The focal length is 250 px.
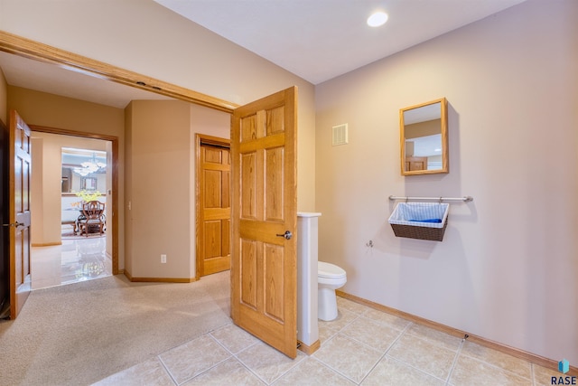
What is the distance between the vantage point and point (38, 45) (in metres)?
1.36

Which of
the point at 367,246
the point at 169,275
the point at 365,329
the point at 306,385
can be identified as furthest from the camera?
the point at 169,275

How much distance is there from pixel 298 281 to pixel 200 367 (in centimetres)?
90

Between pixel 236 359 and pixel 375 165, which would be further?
pixel 375 165

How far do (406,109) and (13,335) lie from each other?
13.1 feet

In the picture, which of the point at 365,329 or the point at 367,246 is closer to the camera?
the point at 365,329

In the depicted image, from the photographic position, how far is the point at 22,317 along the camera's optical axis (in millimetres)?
2422

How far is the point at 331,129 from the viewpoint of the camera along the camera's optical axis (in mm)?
2982

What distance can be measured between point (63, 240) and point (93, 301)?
499 centimetres

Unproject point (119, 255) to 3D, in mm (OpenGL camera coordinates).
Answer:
(-2588, -953, -3787)

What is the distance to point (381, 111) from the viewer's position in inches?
100

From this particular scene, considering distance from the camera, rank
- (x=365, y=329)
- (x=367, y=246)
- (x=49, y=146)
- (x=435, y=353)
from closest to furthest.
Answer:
(x=435, y=353) < (x=365, y=329) < (x=367, y=246) < (x=49, y=146)

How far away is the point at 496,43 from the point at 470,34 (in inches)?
8.4

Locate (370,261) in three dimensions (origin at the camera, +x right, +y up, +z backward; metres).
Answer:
(0.88, -0.73, -2.65)

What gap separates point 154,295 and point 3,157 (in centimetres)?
228

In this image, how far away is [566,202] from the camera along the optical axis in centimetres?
167

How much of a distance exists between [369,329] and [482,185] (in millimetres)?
1544

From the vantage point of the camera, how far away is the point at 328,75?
291cm

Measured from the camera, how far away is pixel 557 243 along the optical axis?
5.59 feet

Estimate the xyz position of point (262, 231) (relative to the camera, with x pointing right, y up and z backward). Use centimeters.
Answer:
(-22, -32, -202)

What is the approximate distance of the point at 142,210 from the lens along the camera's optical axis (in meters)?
3.50

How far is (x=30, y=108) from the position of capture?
3.22 meters

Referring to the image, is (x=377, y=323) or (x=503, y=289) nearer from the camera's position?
(x=503, y=289)
